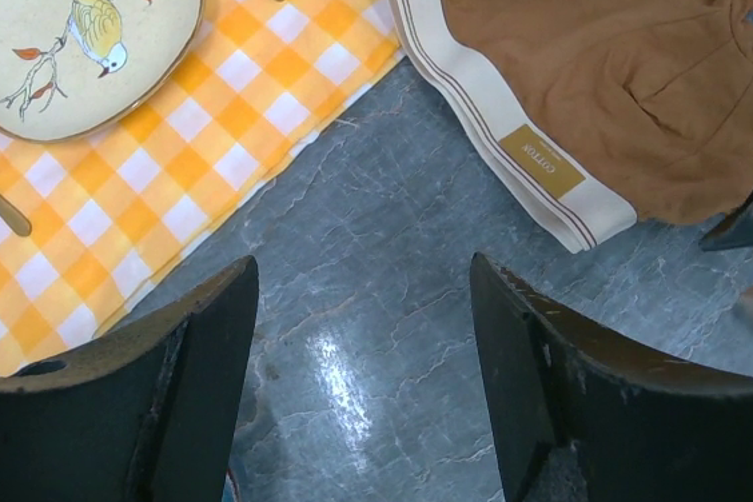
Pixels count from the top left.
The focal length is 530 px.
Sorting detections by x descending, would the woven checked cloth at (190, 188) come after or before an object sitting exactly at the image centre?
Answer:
After.
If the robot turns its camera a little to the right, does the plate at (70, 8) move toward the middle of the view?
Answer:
No.
